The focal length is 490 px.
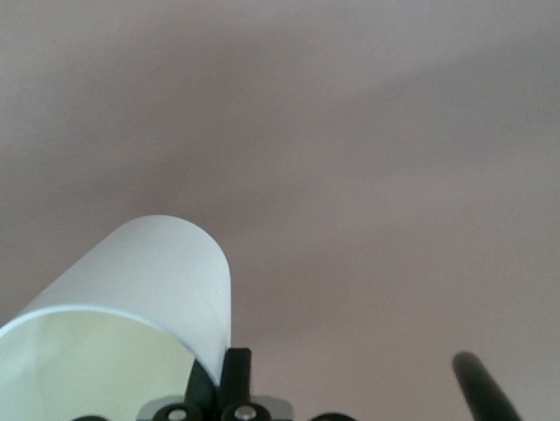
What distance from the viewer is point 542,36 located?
318 millimetres

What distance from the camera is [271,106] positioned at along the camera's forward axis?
1.103 ft

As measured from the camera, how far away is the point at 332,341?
1.363 ft

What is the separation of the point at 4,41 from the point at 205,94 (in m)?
0.140

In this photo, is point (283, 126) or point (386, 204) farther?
point (386, 204)

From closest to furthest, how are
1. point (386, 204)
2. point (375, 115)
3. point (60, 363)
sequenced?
point (60, 363)
point (375, 115)
point (386, 204)

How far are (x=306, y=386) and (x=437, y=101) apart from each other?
262 millimetres

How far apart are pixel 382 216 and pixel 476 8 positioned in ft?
0.501

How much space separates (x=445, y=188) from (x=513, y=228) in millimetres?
63

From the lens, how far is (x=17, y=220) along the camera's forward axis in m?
0.372

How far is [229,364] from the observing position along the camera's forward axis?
0.480 feet

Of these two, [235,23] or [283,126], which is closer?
[235,23]

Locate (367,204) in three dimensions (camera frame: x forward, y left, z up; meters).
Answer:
(0.366, -0.064, 0.005)

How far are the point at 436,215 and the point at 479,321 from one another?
10.4 centimetres

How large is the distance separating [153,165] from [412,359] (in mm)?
266

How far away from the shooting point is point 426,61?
32.5 centimetres

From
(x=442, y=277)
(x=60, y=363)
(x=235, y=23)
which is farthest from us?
(x=442, y=277)

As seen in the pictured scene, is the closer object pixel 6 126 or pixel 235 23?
pixel 235 23

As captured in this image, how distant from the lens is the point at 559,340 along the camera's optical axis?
1.356 ft

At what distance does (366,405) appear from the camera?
44.3 centimetres

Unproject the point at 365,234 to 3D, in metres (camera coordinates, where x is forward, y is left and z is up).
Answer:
(0.376, -0.064, -0.018)

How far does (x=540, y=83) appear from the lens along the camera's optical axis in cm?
33.0

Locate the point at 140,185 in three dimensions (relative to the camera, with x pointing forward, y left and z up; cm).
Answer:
(36.0, 10.4, 1.9)
